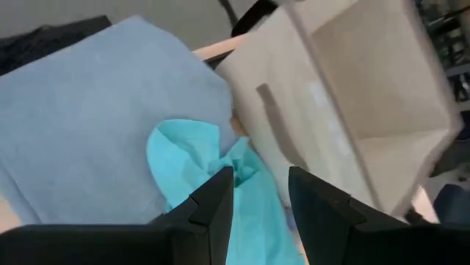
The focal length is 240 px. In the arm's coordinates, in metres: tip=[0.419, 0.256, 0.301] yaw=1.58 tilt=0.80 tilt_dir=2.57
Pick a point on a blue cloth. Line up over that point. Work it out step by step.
Blue cloth: at (183, 154)
Spot straight below the gripper: (159, 195)
Offset right in the image: about 0.024 m
Offset up in the image: about 0.053 m
Image right, in the arm's axes = (cos(yaw), sin(yaw)) = (cos(1.58), sin(1.58)) = (-0.009, 1.000)
Image up, in the arm's axes = (-sin(yaw), cos(yaw)) = (-1.000, -0.009)
Move = offset right * image right + offset up * image up = 0.024 * (-0.009, 1.000) + 0.053 * (-1.000, -0.009) = (-0.053, 0.024) m
Target = tip + move = (0.419, 0.256) + (-0.053, 0.024) = (0.366, 0.280) m
Length of the move = sqrt((-0.053)^2 + 0.024^2) = 0.058 m
Lined up before the move (within 0.02 m)? 0.058 >= 0.02, so no
